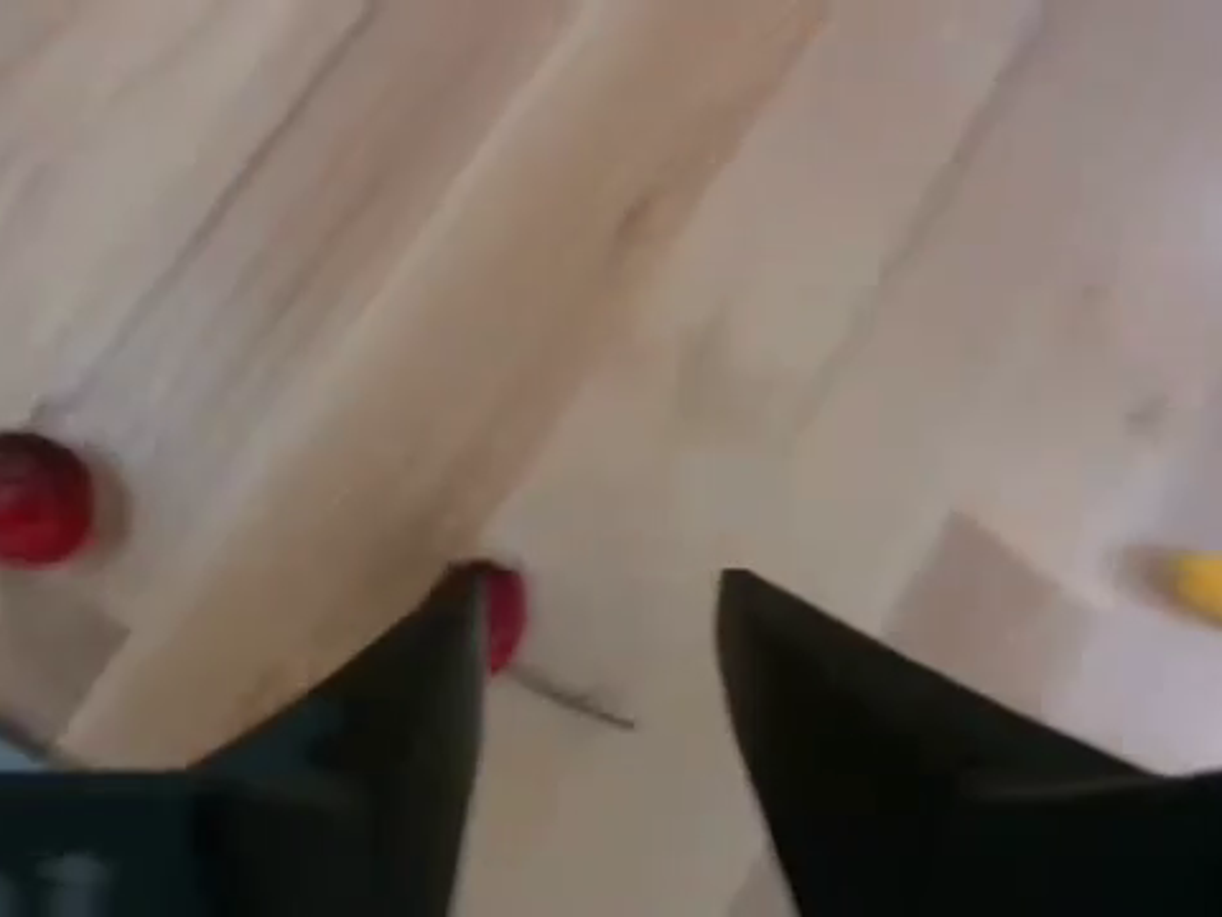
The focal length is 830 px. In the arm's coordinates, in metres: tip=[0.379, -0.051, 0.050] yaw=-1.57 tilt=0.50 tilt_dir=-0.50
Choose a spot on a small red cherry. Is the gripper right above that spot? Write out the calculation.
Small red cherry: at (21, 480)
Where the gripper would land: (507, 586)
Offset right in the picture ~ -0.083 m
Offset up in the picture ~ 0.019 m
Picture right, in the arm's axes = (cos(yaw), sin(yaw)) = (cos(-1.57), sin(-1.57)) = (0.001, -1.000)
Picture up, in the arm's axes = (-sin(yaw), cos(yaw)) = (1.000, 0.001)
Move = offset right * picture right + offset up * picture up = -0.083 * (0.001, -1.000) + 0.019 * (1.000, 0.001) = (0.019, 0.083) m
New position = tip + move = (0.379, -0.051) + (0.019, 0.083) = (0.398, 0.032) m
Length of the move = sqrt(0.019**2 + 0.083**2) = 0.085 m
Lined up (within 0.02 m)? 0.085 >= 0.02, so no
